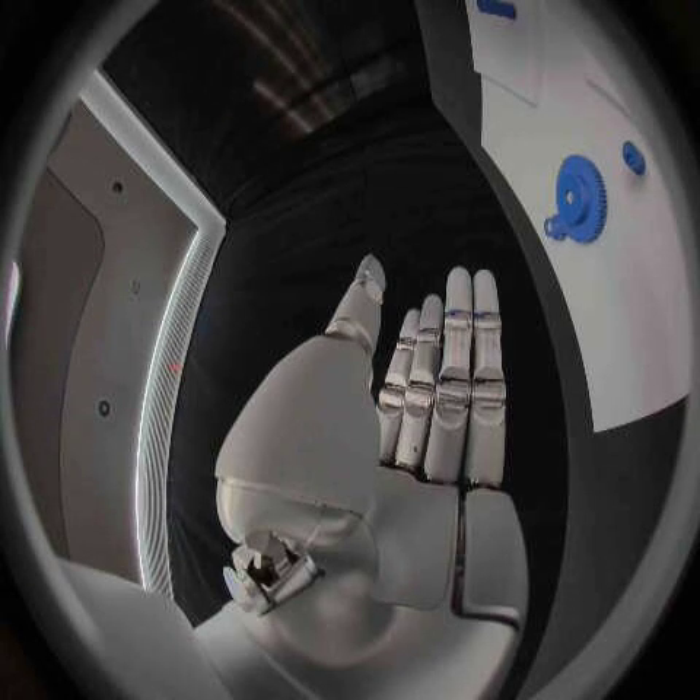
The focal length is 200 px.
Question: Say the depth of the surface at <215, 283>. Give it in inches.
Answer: 47.7in.

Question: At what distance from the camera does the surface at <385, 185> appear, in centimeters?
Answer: 81.7cm.

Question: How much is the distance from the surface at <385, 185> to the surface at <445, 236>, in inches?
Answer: 15.7in.

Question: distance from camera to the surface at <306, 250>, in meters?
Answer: 0.891m.

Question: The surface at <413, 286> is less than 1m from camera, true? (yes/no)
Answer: Yes.

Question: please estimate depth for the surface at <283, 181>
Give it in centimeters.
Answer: 123.9cm.

